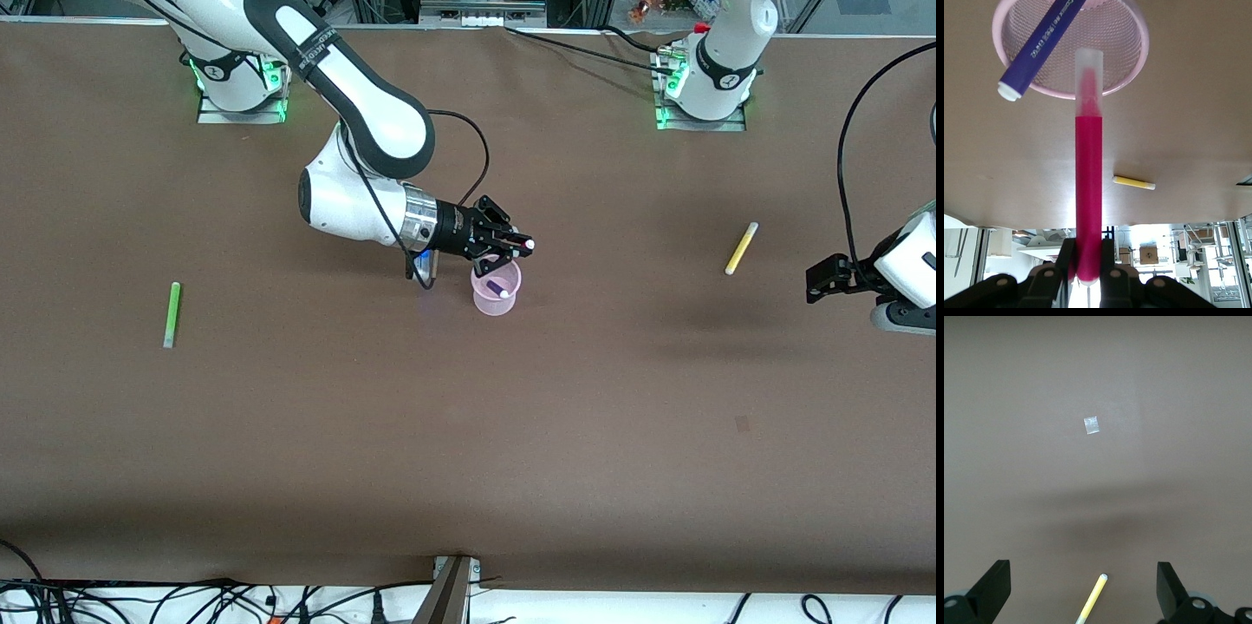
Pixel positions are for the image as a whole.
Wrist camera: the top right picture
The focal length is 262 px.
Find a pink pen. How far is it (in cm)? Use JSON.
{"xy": [1089, 166], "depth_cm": 13.8}
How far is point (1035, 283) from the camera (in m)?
0.111
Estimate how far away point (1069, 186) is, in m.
0.693
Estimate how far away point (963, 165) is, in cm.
53.9
